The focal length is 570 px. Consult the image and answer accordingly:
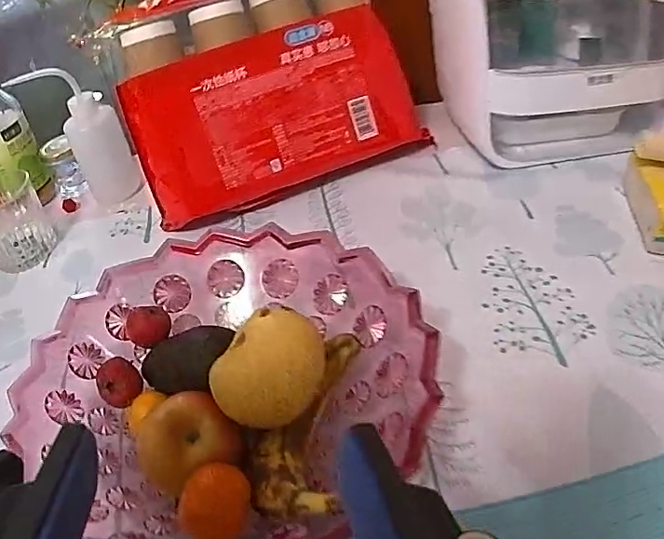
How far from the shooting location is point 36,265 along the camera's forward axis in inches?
21.59

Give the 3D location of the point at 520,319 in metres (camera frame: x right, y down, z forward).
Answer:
(0.148, 0.037, 0.426)

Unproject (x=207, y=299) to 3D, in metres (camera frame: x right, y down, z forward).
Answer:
(-0.096, 0.023, 0.431)

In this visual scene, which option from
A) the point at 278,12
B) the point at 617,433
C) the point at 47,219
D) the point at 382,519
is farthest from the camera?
the point at 47,219

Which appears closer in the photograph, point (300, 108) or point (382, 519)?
point (382, 519)

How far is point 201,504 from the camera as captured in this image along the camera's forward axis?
0.903 ft

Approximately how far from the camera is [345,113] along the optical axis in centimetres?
54.9

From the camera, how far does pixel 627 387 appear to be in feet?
1.203

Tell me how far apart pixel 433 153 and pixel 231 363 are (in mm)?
383

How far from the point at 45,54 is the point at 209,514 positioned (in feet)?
2.045

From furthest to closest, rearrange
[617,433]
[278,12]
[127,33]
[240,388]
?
1. [278,12]
2. [127,33]
3. [617,433]
4. [240,388]

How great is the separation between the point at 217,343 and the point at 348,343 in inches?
3.38

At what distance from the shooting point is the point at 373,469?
0.347ft

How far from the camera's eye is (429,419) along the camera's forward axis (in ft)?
0.969

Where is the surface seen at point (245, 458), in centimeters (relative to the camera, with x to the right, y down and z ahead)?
(-5.0, 11.4, 32.6)

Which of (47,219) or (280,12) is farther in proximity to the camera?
(47,219)

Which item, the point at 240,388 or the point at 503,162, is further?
the point at 503,162

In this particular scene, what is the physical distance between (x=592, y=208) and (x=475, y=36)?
0.193 m

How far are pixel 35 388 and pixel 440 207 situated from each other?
0.388 m

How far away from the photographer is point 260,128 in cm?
52.3

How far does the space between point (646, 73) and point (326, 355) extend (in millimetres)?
442

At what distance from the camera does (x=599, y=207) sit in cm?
51.2

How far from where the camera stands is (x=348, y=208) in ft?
1.814
